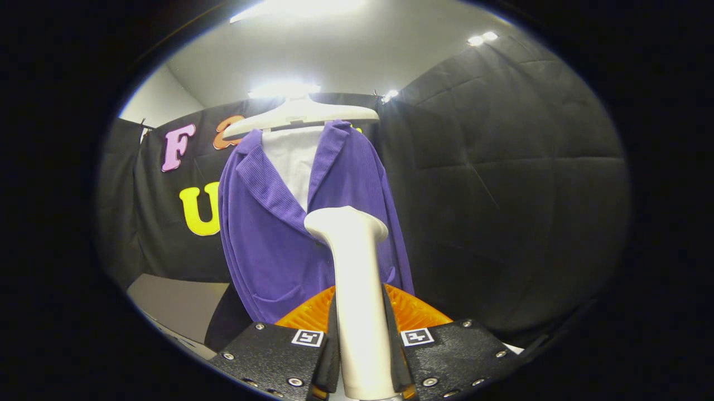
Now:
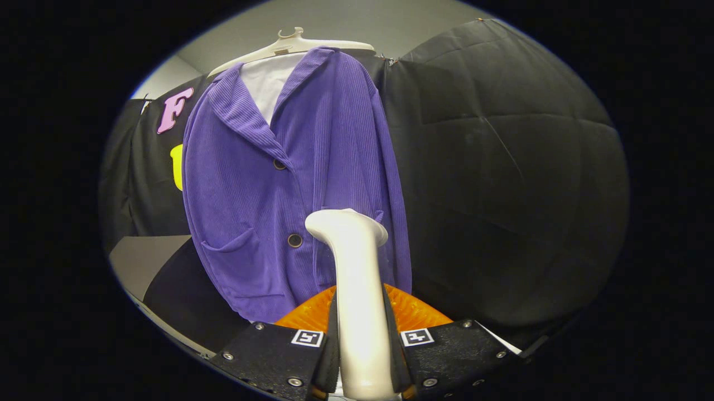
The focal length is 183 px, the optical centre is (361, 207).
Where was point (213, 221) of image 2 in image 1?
[264, 282]
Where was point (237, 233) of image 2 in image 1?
[287, 289]
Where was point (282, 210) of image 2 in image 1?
[325, 274]
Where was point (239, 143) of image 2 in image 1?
[282, 226]
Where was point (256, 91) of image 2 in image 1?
[285, 173]
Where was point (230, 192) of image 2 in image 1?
[278, 261]
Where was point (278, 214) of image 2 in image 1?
[322, 277]
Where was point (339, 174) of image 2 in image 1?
hidden
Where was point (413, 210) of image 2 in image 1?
[412, 246]
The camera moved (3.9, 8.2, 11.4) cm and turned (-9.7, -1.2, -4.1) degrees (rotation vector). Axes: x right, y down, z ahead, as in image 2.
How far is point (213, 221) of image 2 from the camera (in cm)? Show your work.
Match in image 1: (264, 282)
Lens distortion: too large to triangulate
Estimated depth: about 23.0 cm
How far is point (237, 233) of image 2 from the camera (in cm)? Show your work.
Match in image 1: (287, 289)
Lens distortion: too large to triangulate
Estimated depth: about 24.4 cm
